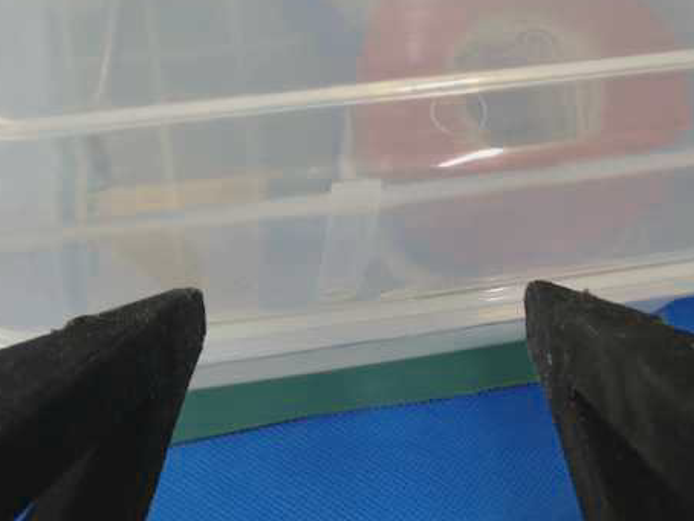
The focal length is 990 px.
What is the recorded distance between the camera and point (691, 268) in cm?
22.8

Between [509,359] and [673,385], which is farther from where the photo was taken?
[509,359]

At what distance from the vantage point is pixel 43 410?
0.10 m

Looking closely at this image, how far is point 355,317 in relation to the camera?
224 millimetres

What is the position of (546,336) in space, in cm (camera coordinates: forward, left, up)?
(14.2, -2.9, -1.1)

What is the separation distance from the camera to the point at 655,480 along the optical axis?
0.398 ft

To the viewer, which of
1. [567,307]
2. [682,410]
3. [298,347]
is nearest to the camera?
[682,410]

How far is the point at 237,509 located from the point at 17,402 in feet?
0.59

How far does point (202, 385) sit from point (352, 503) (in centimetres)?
5.2

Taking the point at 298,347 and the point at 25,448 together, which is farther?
the point at 298,347

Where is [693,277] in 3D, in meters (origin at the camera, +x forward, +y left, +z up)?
(0.227, -0.080, -0.004)

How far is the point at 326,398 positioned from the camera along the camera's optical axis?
279 mm

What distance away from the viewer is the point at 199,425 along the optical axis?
0.902ft

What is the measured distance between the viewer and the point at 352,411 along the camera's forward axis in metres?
0.28

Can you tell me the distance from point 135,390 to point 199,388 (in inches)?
6.11

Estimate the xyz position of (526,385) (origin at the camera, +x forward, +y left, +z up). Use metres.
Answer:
(0.282, -0.051, -0.036)

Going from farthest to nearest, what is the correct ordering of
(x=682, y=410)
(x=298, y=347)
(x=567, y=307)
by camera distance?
(x=298, y=347), (x=567, y=307), (x=682, y=410)

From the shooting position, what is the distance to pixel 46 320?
0.694 feet

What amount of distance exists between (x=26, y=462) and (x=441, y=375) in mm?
196

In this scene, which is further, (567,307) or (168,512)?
(168,512)

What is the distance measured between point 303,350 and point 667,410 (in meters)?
0.13

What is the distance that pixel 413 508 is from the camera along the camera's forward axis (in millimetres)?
270

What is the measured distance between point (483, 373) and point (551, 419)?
0.02 meters
